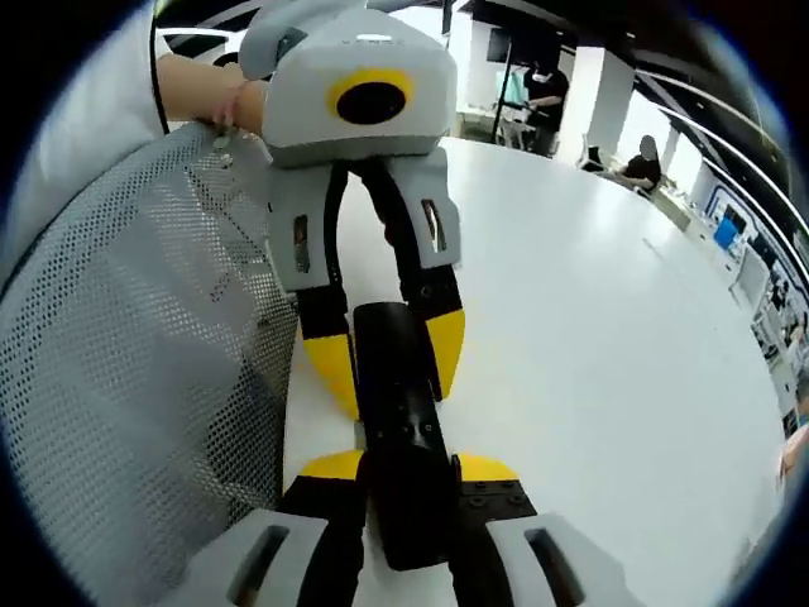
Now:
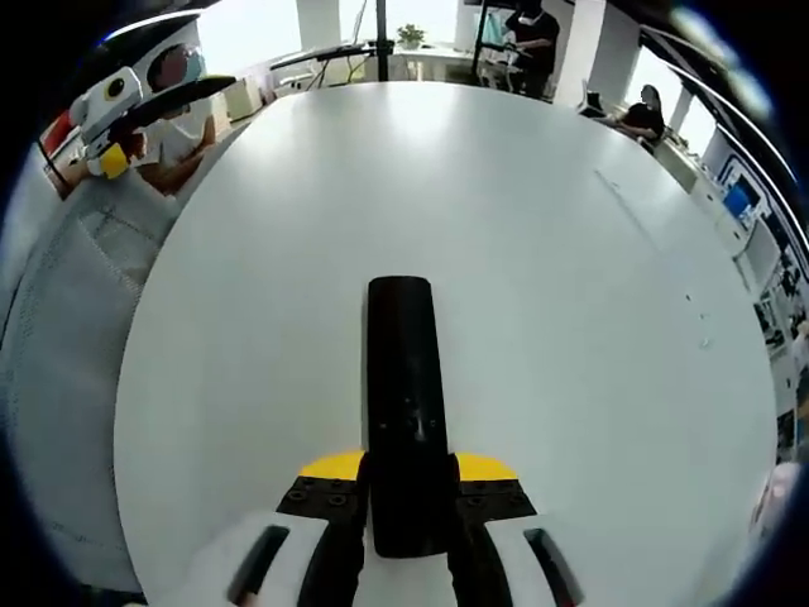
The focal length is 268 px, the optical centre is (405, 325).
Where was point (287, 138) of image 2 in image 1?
hidden
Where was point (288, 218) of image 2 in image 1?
[499, 261]
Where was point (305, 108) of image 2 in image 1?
hidden
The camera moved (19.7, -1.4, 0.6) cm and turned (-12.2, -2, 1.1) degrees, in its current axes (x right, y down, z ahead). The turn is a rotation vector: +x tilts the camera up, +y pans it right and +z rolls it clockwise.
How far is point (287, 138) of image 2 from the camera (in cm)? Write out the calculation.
In image 1: hidden, so can't triangulate
Depth by eye ~ 29.5 cm
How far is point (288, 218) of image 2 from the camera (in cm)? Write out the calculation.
In image 1: (499, 261)
Lens distortion: too large to triangulate
Depth by eye ~ 20.6 cm
